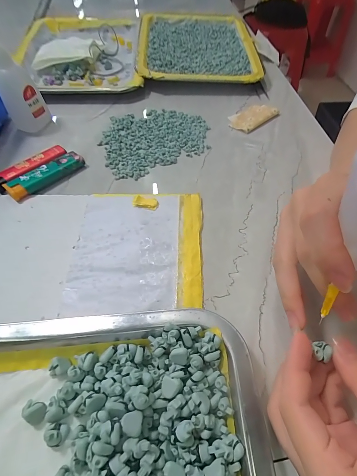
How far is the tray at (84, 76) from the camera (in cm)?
41.6
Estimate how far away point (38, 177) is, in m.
0.263
